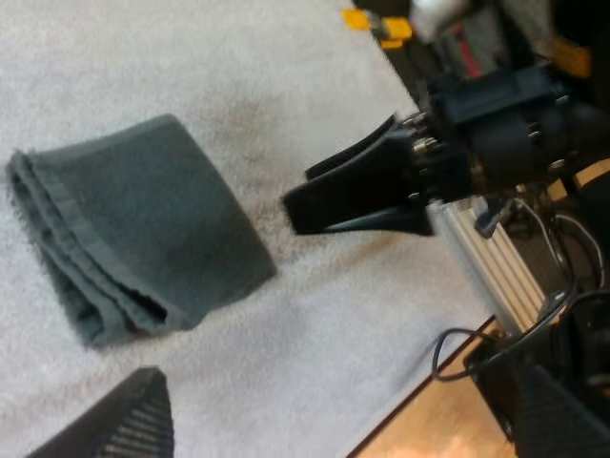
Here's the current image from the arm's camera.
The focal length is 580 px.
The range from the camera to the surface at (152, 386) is 9.2cm.
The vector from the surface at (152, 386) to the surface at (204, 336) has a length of 33.8cm.
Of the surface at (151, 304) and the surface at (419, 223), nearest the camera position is the surface at (419, 223).
